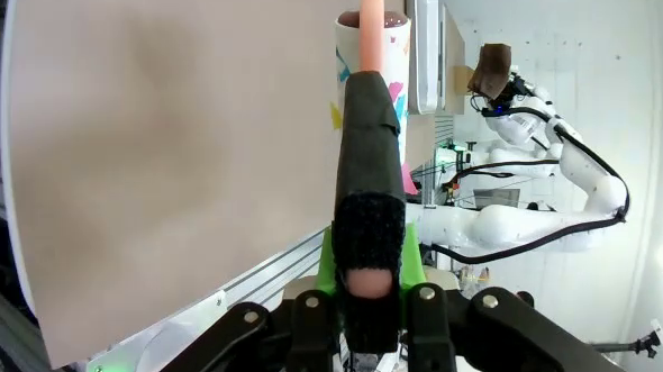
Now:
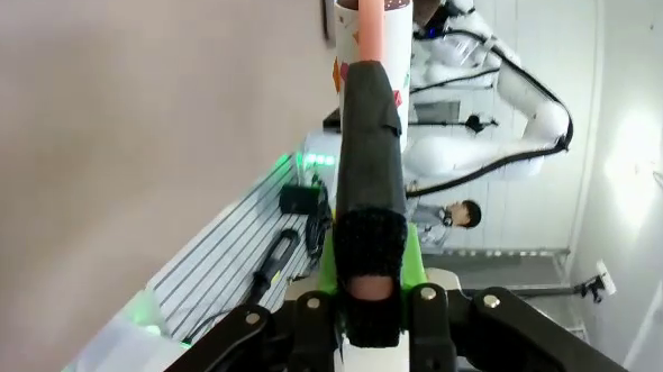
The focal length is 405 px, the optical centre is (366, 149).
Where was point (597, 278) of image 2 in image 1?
[651, 334]
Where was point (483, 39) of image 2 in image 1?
[547, 118]
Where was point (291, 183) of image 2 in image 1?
hidden
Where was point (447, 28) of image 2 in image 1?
[514, 106]
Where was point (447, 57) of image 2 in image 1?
[513, 135]
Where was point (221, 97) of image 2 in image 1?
[326, 127]
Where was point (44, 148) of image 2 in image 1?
[193, 115]
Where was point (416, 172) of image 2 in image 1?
[479, 241]
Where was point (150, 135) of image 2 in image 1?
[271, 138]
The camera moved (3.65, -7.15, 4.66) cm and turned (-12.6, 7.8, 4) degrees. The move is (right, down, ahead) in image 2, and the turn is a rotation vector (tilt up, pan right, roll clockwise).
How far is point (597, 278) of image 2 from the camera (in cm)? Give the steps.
Match in image 1: (651, 334)
Lens distortion: too large to triangulate
Depth by eye ≈ 65.1 cm
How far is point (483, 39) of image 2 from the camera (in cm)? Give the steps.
Match in image 1: (547, 118)
Lens distortion: too large to triangulate
Depth by eye ≈ 119.0 cm
